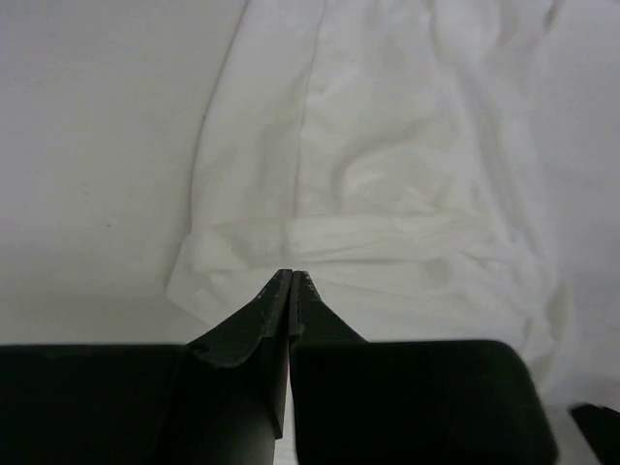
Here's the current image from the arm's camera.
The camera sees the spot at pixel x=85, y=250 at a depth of 22.4 cm.
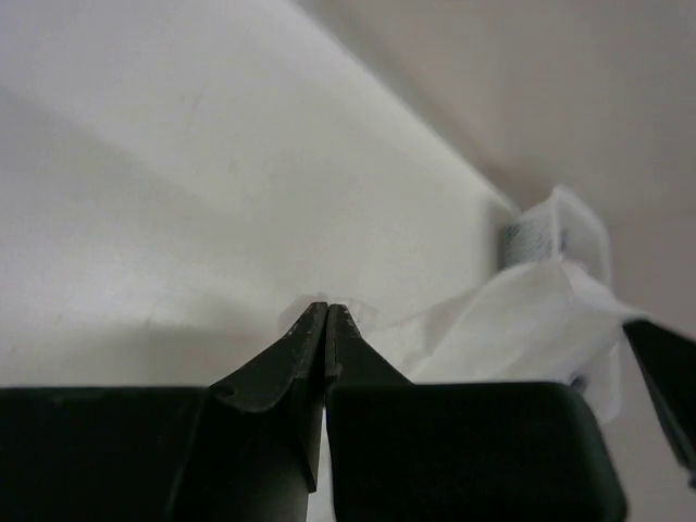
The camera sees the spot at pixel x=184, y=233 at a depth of 32.3 cm.
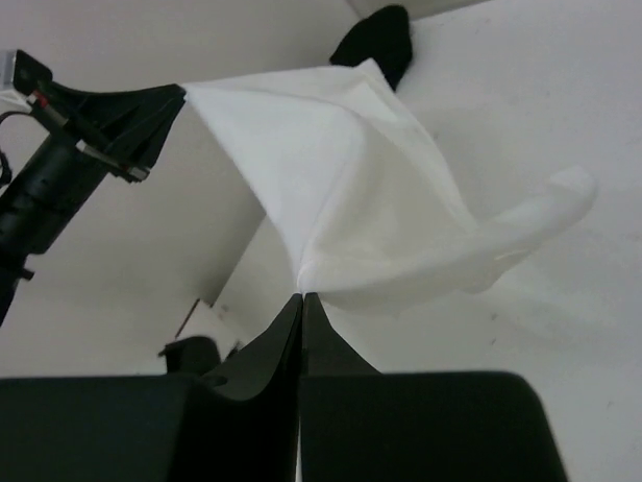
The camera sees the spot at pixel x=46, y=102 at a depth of 35.1 cm.
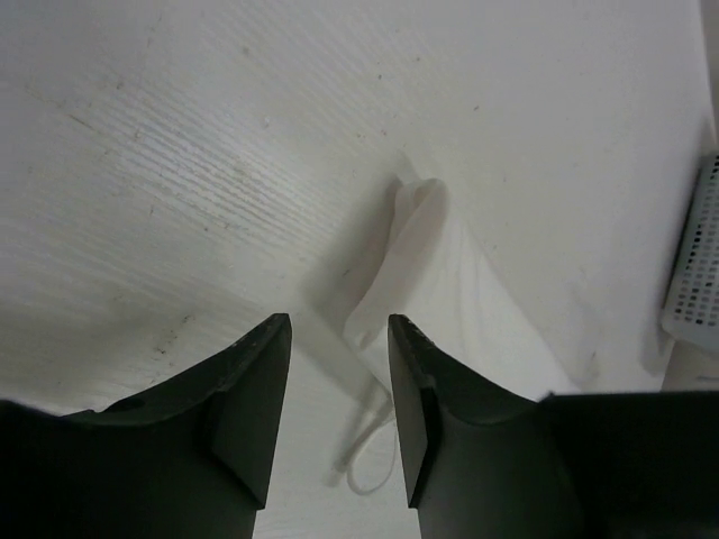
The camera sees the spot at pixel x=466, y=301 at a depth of 27.2 cm.
